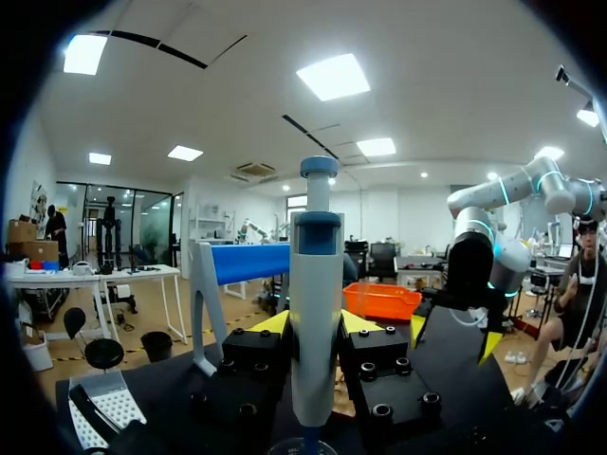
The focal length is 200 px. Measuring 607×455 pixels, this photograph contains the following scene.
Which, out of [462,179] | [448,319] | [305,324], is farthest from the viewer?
[462,179]

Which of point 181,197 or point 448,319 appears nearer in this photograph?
point 448,319

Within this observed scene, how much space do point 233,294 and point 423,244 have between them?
464.3 cm

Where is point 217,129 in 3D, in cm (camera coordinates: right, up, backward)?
(-142.7, 160.6, -242.9)

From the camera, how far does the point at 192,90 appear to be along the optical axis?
1.476 meters

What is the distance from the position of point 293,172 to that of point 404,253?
11.635ft

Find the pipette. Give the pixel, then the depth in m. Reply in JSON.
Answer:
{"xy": [315, 313], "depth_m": 0.077}

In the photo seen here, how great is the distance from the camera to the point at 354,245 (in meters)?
2.621

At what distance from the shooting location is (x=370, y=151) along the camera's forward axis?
3.290 m

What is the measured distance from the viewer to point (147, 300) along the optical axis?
227.6 centimetres

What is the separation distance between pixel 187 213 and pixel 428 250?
5.467 meters

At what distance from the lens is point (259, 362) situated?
63 mm

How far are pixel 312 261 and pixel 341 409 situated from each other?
30.4 centimetres

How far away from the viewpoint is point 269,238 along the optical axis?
120.88 inches

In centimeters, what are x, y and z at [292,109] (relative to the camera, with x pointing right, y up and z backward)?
(-26.8, 161.4, -215.9)

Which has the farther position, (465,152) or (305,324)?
(465,152)

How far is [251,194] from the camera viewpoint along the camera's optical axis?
5.775m

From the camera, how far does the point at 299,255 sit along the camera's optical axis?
0.081 m
